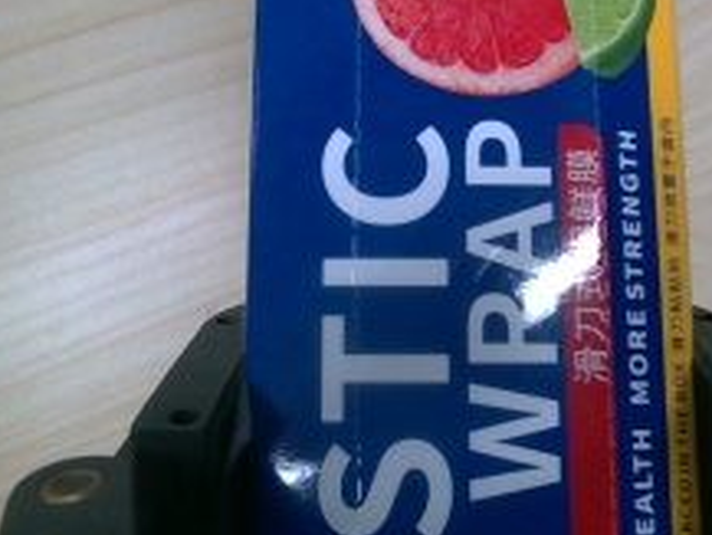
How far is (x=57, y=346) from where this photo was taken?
191 millimetres

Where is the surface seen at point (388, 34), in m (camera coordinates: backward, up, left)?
(-0.094, 0.030, -0.004)

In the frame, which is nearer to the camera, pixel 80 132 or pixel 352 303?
pixel 352 303

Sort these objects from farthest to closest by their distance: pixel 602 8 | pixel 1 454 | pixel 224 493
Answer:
pixel 1 454
pixel 602 8
pixel 224 493

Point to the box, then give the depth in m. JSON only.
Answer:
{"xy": [467, 241], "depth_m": 0.087}

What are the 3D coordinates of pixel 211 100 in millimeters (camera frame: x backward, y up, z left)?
(-203, 46, 40)

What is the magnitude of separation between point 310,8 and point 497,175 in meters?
0.033

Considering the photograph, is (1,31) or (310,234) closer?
(310,234)

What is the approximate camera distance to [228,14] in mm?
206

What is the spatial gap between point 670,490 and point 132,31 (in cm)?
17.9

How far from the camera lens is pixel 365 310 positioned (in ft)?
0.282

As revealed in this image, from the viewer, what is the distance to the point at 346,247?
8.8 centimetres

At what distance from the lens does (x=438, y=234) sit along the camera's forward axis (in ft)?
0.287

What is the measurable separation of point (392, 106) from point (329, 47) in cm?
1.1

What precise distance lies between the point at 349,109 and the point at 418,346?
0.102ft

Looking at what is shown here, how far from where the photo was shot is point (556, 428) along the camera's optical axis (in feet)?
0.269

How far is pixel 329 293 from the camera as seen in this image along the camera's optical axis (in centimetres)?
8.7

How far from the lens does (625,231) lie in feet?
0.288
